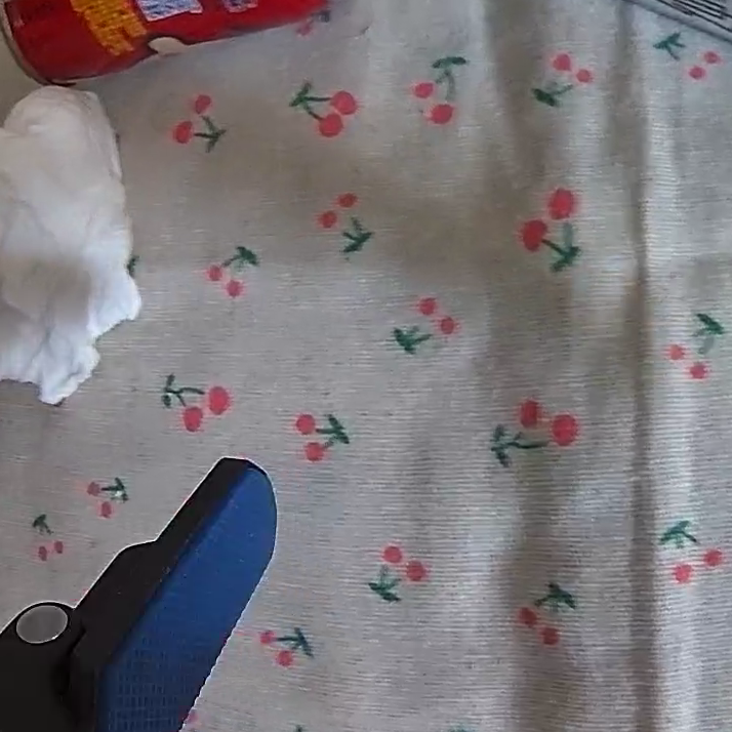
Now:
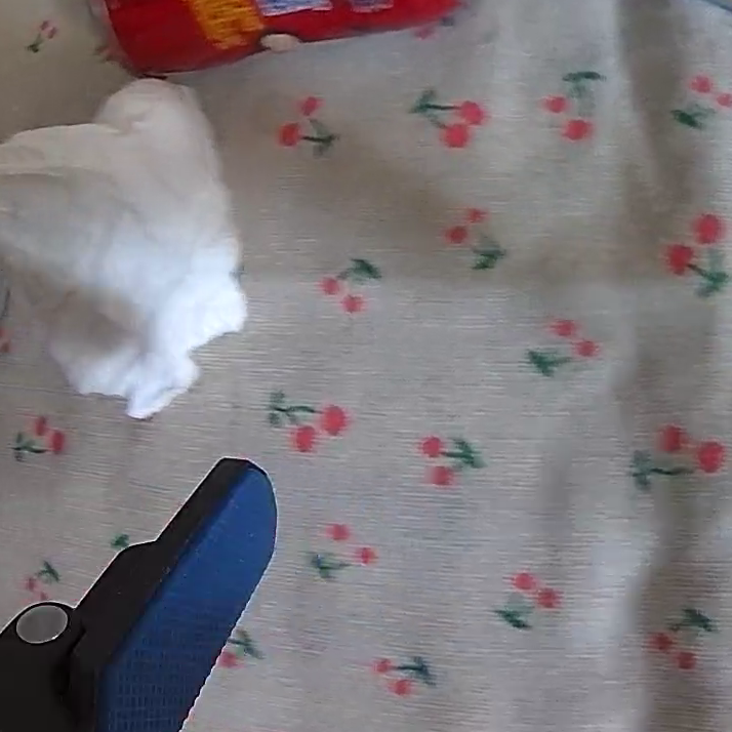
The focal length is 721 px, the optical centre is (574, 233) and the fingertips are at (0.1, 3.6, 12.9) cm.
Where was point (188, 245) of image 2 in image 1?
[80, 238]
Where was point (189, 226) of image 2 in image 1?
[80, 219]
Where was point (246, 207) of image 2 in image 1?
[141, 202]
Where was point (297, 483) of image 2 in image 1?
[187, 461]
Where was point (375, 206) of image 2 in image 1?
[257, 196]
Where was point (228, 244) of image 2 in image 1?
[120, 236]
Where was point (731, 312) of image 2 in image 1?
[585, 285]
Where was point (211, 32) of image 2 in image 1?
[103, 39]
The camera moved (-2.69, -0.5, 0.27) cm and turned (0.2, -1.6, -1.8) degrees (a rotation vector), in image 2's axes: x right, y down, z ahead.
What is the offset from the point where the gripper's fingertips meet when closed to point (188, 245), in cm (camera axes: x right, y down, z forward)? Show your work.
In image 1: (80, 238)
Lens distortion: too large to triangulate
Depth: about 13.4 cm
Right of the camera: about -8.0 cm
Down from the camera: about 0.3 cm
From the fingertips = (right, down, depth) - fingertips = (-8.0, 0.3, 13.4) - (0.1, 3.6, 12.9) = (-8.1, -3.3, 0.5) cm
Would the fingertips close on that exact spot? no
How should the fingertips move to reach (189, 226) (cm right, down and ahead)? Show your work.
In image 1: (80, 219)
Lens distortion: too large to triangulate
Depth: about 13.4 cm
Right of the camera: about -8.0 cm
Down from the camera: about -0.1 cm
From the fingertips = (right, down, depth) - fingertips = (-8.0, -0.1, 13.4) - (0.1, 3.6, 12.9) = (-8.1, -3.7, 0.5) cm
Would the fingertips close on that exact spot? no
